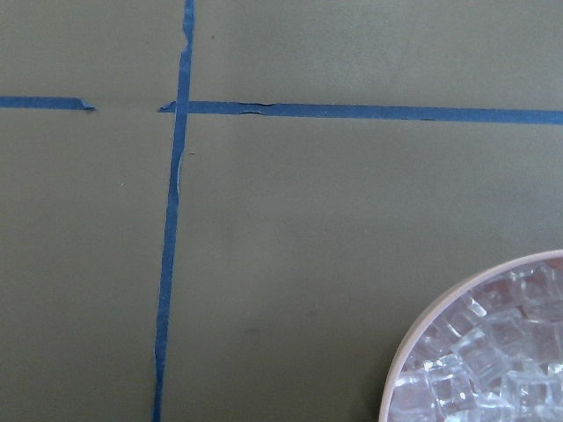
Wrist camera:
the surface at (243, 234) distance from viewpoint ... 31.8cm
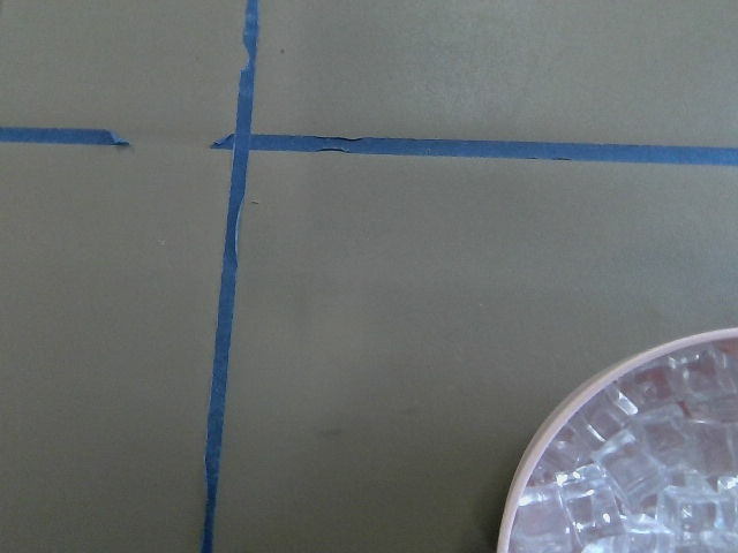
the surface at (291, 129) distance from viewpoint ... 32.9cm
